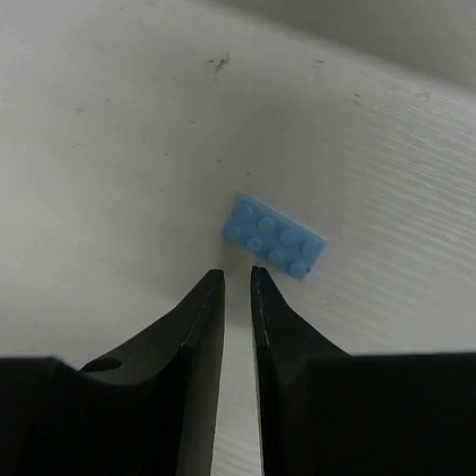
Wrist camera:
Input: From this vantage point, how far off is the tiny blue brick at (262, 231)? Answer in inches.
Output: 5.7
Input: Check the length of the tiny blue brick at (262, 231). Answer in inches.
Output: 1.2
